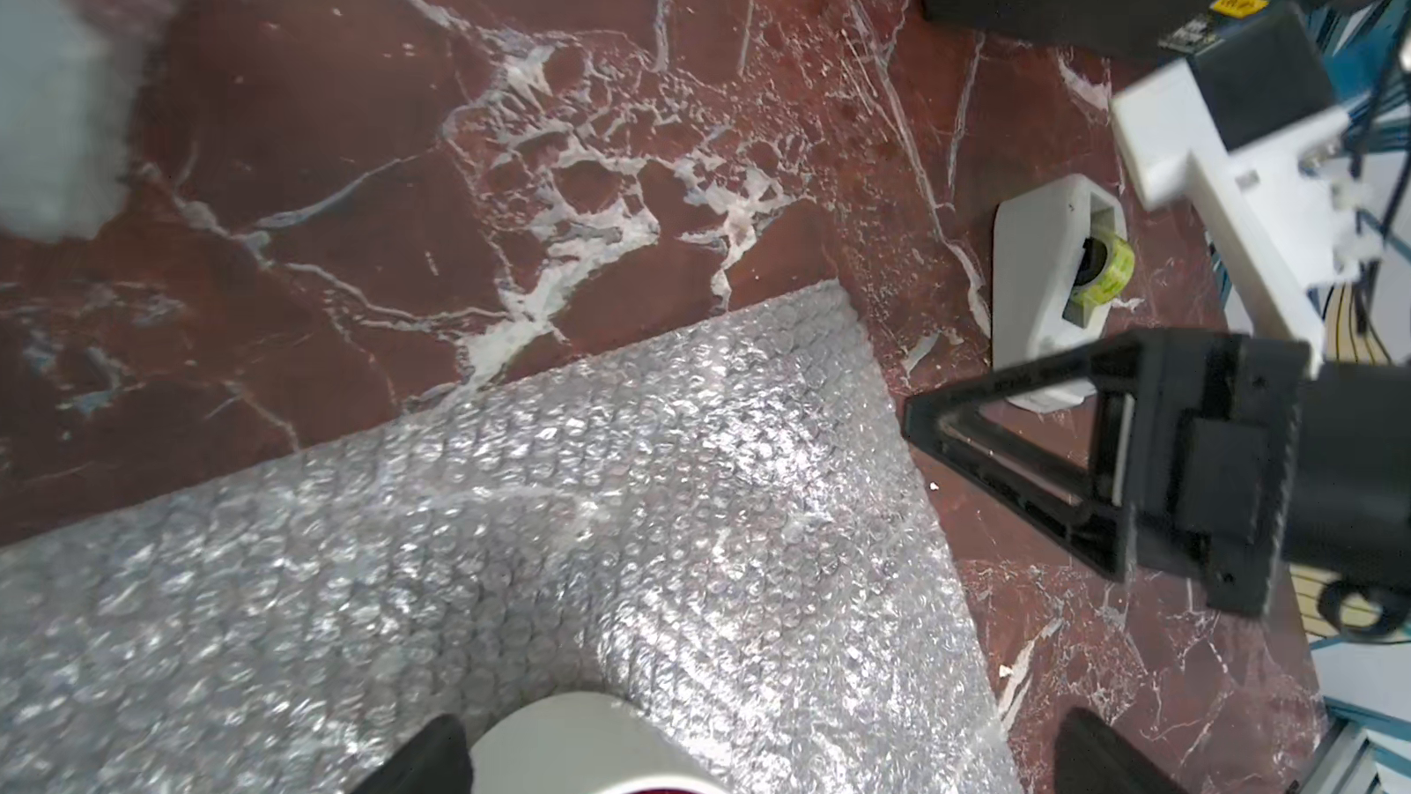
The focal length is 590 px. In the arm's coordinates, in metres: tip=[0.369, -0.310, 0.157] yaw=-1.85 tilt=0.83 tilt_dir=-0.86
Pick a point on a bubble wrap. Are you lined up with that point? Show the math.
Bubble wrap: pixel (653, 524)
Spot straight below the gripper: (559, 621)
Offset right in the image ~ 0.034 m
Offset up in the image ~ 0.031 m
Image right, in the arm's axes = (cos(yaw), sin(yaw)) = (cos(-1.85), sin(-1.85)) = (-0.276, -0.961)
Image up, in the arm's axes = (-sin(yaw), cos(yaw)) = (0.961, -0.276)
Move = offset right * image right + offset up * image up = 0.034 * (-0.276, -0.961) + 0.031 * (0.961, -0.276) = (0.020, -0.041) m
Target = tip + move = (0.369, -0.310) + (0.020, -0.041) = (0.389, -0.351) m
Length of the move = sqrt(0.020**2 + (-0.041)**2) = 0.046 m
Lined up (within 0.02 m)? 0.046 >= 0.02, so no
